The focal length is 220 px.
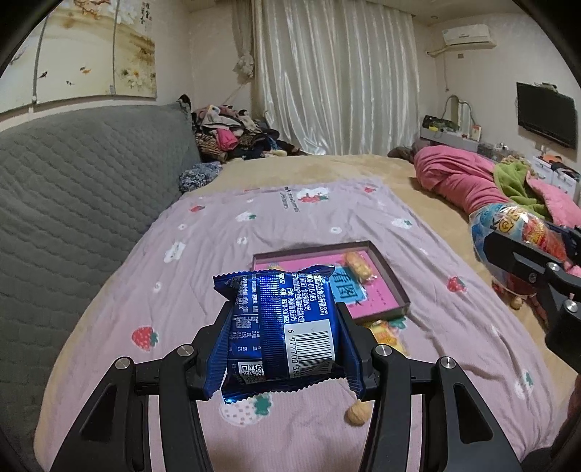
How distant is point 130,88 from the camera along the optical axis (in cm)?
86.3

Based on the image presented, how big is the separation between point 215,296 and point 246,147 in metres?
1.602

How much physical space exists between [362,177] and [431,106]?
265.1 cm

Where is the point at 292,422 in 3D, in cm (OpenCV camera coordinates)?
(0.7, 24.2, 24.4)

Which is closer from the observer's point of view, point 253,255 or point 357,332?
point 357,332

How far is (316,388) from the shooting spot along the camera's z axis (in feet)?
0.953

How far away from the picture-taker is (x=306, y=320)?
0.330 feet

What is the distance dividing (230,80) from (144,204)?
2138 millimetres

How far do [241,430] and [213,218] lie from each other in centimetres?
66.8

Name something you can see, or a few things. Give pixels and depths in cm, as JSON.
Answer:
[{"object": "walnut", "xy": [358, 414], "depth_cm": 22.8}, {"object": "bed", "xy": [327, 170], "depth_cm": 122.6}, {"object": "lilac strawberry-print sheet", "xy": [218, 254], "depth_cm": 59.0}]

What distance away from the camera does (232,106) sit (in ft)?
7.138

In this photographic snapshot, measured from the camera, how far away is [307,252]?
1.827 feet

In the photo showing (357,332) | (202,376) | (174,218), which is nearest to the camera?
(202,376)

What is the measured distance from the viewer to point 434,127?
7.205ft

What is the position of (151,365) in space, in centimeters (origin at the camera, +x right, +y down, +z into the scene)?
(-5.3, 4.5, 6.7)

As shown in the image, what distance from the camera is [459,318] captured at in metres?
0.341

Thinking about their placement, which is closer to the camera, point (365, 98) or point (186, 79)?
point (186, 79)

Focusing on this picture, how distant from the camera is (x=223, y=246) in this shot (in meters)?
0.616
